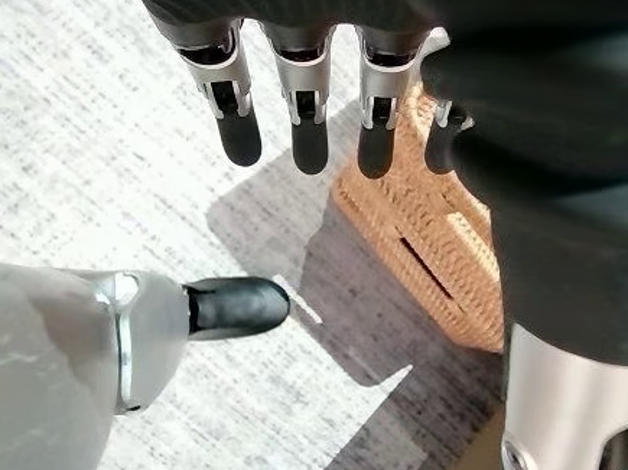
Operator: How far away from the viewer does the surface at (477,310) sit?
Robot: 44.4 cm.
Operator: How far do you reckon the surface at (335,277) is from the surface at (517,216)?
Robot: 49.4 cm.
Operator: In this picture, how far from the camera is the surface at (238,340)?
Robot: 51.8 cm.
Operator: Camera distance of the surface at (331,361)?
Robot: 53.4 cm.
